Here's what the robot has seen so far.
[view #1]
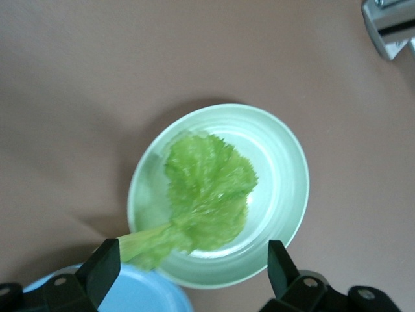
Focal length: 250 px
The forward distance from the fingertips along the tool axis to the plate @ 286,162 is 11.7 centimeters.
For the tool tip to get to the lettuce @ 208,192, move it 0.9 centimeters right, 2.3 centimeters up and 8.2 centimeters forward.
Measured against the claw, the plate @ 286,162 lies right.
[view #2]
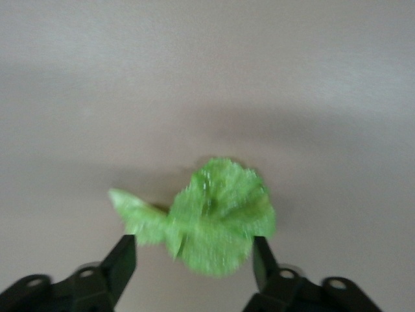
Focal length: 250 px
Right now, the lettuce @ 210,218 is 9.0 centimeters from the gripper tips.
